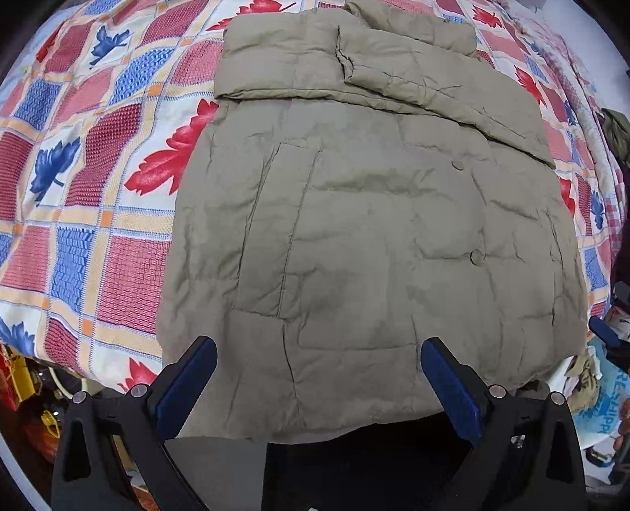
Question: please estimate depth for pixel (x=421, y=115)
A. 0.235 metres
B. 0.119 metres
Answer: A

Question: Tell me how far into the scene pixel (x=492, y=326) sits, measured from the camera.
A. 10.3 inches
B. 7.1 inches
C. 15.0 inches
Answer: B

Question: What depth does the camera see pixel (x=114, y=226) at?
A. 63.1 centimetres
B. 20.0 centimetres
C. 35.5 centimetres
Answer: B

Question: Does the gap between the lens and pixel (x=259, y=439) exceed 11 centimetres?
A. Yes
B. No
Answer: A

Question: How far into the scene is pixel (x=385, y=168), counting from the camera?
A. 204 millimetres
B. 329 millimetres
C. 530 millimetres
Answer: A

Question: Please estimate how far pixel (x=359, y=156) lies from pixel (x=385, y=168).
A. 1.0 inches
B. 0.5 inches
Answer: A

